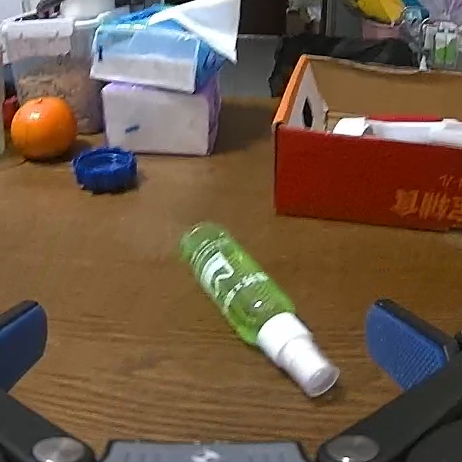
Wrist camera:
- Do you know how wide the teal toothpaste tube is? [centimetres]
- I can't spot any teal toothpaste tube.
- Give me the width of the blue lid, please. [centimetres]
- 5.3 centimeters wide.
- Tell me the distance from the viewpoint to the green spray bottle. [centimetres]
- Roughly 24.7 centimeters from the viewpoint.
